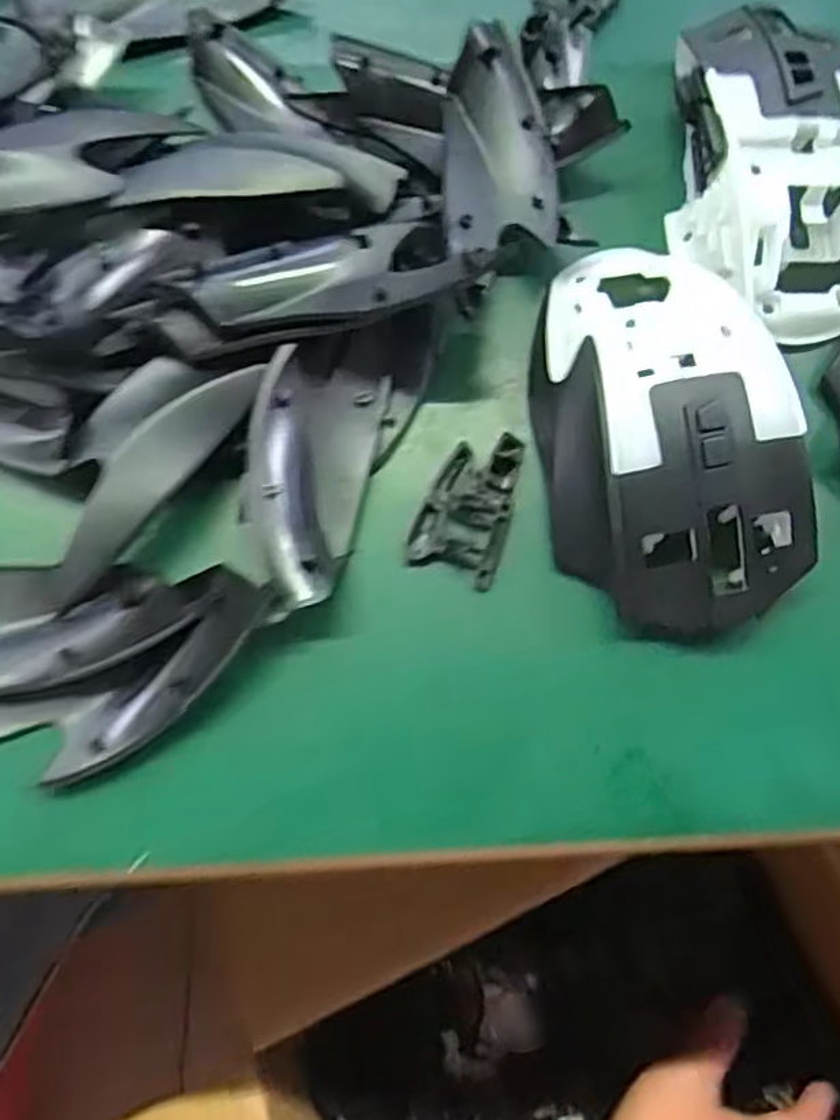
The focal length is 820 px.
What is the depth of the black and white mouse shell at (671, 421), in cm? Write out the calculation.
Edge pixels: (675, 256), (675, 642)
Physical size ≈ 10.8 cm
Size in pixels = 642 − 256 = 386 px
Depth = focal length × physical size / size in pixels = 820 × 10.8 / 386 = 22.9 cm
